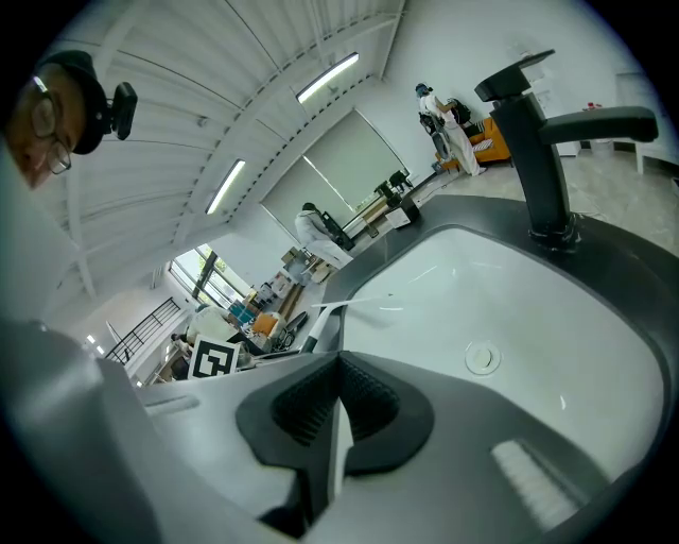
Camera-to-squeegee at (342, 308) range (m)?
Answer: Approx. 0.36 metres
Camera-to-spot at pixel (216, 191) range (m)?
Answer: Approx. 2.20 metres
Camera-to-spot at pixel (224, 299) range (m)?
Answer: Approx. 5.30 metres
Camera-to-spot at pixel (213, 150) range (m)?
Answer: Approx. 1.71 metres
Camera-to-spot at pixel (486, 243) range (m)?
Answer: Approx. 0.20 metres
Camera-to-spot at pixel (382, 307) range (m)?
Answer: Approx. 0.32 metres
How far does the camera sit from the spot at pixel (250, 156) (m)?
Answer: Approx. 2.62 metres
camera to the spot at pixel (216, 257) distance pls
I need it in m.
Answer: Approx. 4.71 metres
